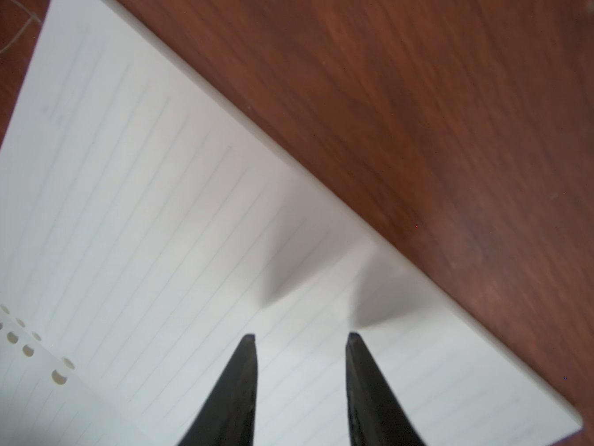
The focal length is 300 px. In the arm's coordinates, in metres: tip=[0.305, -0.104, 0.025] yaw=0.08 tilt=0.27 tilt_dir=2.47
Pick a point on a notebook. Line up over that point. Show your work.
Notebook: pixel (157, 240)
Going straight down, the gripper lands at: (317, 321)
Error right in the image: about -0.061 m
Error up in the image: about 0.024 m
Image right, in the arm's axes = (cos(yaw), sin(yaw)) = (cos(0.08), sin(0.08)) = (0.997, 0.080)
Image up, in the arm's axes = (-sin(yaw), cos(yaw)) = (-0.080, 0.997)
Move = error right * image right + error up * image up = -0.061 * (0.997, 0.080) + 0.024 * (-0.080, 0.997) = (-0.063, 0.019) m
Target = tip + move = (0.305, -0.104) + (-0.063, 0.019) = (0.242, -0.085) m
Length of the move = sqrt((-0.063)^2 + 0.019^2) = 0.066 m
Lined up before moving (within 0.02 m)? 0.066 >= 0.02, so no
